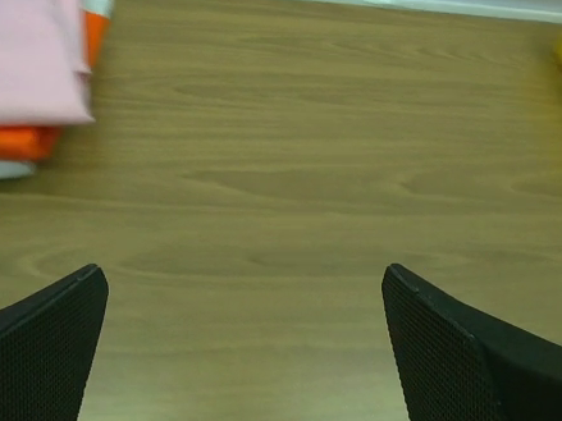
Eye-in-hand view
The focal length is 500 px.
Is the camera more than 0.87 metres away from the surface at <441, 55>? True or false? false
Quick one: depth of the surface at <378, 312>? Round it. Around 0.38 metres.
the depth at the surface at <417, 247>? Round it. 0.41 metres.
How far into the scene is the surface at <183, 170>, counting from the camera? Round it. Its depth is about 0.41 metres.
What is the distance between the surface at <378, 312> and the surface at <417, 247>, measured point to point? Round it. I get 0.07 metres.
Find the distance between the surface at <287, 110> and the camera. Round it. Its depth is about 0.46 metres.
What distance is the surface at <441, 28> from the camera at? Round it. Looks like 0.56 metres.
